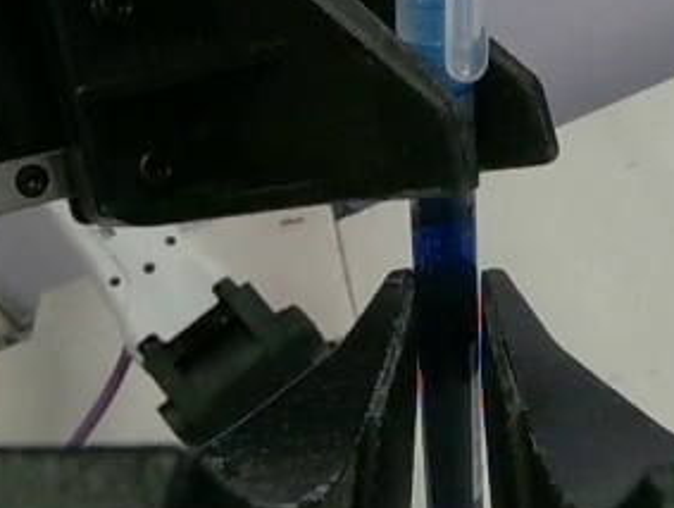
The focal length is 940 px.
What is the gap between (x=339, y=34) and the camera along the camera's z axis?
128 millimetres

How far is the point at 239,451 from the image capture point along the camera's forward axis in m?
0.083

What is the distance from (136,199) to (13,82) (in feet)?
0.102

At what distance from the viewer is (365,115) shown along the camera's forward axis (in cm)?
12.8

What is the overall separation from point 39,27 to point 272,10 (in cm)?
5.7

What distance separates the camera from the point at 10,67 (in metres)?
0.173

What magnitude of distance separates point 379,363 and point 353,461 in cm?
2.8

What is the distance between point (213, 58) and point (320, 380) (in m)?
0.067

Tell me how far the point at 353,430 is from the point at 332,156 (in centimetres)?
5.6

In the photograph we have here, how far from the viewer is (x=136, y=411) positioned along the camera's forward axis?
2.288 feet

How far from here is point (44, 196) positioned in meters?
0.177

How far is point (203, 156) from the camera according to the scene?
16.2 cm

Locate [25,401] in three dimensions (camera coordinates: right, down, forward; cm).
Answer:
(-23.6, 11.1, 76.8)

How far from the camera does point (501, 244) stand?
0.678 metres

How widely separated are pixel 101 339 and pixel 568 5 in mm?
457

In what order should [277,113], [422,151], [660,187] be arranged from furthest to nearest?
[660,187] → [277,113] → [422,151]

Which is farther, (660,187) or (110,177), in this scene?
(660,187)

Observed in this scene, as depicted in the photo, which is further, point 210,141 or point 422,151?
point 210,141

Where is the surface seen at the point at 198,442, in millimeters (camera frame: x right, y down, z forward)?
(-67, 92, 491)

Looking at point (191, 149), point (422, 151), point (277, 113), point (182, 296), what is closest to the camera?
point (422, 151)

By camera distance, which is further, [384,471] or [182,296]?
[182,296]

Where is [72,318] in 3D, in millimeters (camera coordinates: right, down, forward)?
(-215, 50, 814)

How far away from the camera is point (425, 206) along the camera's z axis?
13.0 cm
